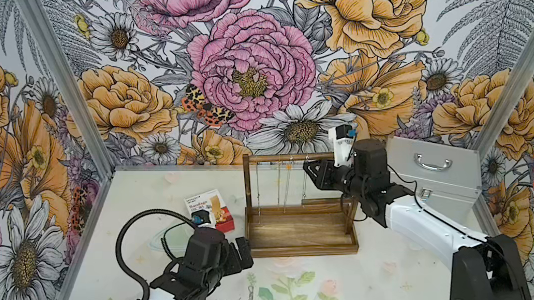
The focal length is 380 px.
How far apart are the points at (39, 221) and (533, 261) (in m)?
1.249
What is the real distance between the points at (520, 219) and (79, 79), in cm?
126.2
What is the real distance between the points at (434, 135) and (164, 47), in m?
0.829
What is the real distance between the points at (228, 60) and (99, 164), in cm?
56.0
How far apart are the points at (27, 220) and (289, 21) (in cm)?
77.1
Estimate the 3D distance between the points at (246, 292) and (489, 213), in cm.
79.2
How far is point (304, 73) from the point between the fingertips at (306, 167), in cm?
27.8
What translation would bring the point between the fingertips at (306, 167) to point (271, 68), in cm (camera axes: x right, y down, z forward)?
-8.6, -26.9, 8.0
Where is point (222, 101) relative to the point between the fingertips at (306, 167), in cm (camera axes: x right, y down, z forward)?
-22.6, -20.2, 15.8
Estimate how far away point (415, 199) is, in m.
0.684
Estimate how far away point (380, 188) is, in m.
0.736
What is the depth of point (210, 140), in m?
1.199
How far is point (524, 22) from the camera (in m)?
0.924
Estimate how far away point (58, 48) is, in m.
0.955
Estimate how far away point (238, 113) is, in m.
1.119
